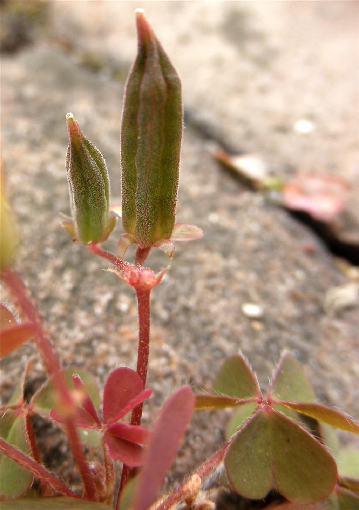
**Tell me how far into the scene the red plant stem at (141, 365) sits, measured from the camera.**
3.6 cm

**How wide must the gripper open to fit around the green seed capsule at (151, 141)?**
0.3 cm

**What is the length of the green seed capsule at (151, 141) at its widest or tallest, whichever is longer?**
1.3 cm

